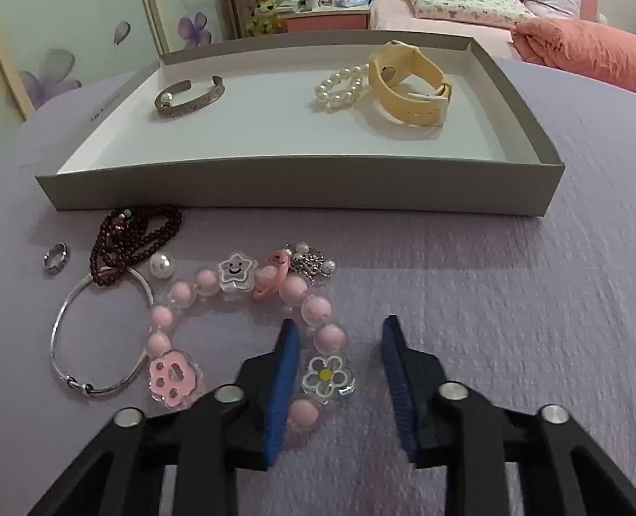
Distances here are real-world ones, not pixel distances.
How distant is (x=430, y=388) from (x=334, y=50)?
0.304m

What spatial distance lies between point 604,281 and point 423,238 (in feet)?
0.323

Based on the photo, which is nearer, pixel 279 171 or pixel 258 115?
pixel 279 171

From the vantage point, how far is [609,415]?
8.9cm

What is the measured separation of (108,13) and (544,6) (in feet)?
7.132

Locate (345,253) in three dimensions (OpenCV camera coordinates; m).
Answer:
(0.012, -0.002, 0.155)

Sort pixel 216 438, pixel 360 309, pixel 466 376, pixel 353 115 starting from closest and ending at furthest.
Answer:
pixel 216 438, pixel 466 376, pixel 360 309, pixel 353 115

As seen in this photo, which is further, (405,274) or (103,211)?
(103,211)

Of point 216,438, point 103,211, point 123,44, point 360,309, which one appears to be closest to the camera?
point 216,438

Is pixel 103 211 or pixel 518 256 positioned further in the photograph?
pixel 103 211

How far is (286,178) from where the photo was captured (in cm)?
15.5

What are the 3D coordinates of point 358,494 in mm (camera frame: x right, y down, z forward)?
(12, 79, 94)

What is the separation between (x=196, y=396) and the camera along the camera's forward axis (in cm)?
11.6

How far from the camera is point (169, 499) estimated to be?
0.310ft

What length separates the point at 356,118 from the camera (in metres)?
0.221

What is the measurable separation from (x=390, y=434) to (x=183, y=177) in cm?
14.8

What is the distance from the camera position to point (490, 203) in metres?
0.150

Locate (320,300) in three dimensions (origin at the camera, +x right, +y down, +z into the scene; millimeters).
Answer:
(1, 16, 133)

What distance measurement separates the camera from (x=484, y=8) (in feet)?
3.894

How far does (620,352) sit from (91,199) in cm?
30.5

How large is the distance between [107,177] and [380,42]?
25.8 centimetres

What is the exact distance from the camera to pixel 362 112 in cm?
22.5

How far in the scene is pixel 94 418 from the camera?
0.378 ft
